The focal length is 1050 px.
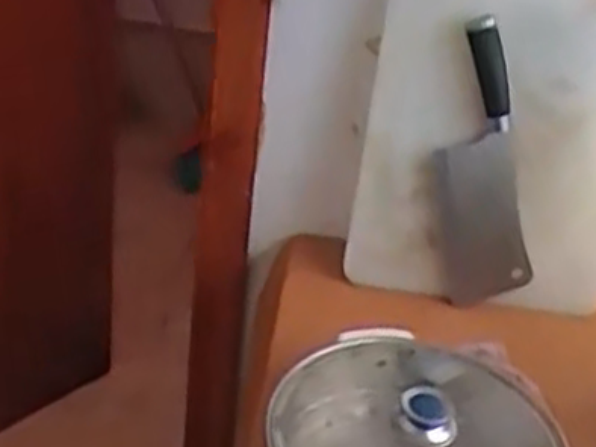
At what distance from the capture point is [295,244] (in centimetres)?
114.6

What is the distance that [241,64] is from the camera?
101.0 centimetres

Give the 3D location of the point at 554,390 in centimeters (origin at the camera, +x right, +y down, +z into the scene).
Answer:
(26.5, 17.3, 112.4)

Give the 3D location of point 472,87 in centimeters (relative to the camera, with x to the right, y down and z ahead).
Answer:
(16.0, -12.5, 98.5)

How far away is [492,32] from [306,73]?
0.203 meters

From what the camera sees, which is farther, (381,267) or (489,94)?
(381,267)

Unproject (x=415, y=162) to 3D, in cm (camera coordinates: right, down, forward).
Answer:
(11.2, -5.8, 102.7)

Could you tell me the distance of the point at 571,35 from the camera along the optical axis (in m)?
0.959

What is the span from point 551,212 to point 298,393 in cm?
33.5

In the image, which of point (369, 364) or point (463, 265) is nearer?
point (369, 364)

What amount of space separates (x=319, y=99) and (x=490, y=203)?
20.6 cm

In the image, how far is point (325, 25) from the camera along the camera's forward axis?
3.365ft

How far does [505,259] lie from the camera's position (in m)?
1.072

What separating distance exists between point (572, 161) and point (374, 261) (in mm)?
216

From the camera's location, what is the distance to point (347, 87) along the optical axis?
107.8cm

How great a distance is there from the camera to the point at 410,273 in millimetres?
1088

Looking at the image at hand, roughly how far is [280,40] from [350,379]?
0.336 metres

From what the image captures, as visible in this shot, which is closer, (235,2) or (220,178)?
(235,2)

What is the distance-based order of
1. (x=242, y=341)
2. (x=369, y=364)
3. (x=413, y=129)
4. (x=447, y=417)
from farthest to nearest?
(x=242, y=341) > (x=413, y=129) > (x=369, y=364) > (x=447, y=417)

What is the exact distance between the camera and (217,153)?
1124 millimetres

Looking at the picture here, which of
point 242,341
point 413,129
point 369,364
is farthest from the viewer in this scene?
point 242,341

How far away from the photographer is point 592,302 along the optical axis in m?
1.103

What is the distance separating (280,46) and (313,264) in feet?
0.771
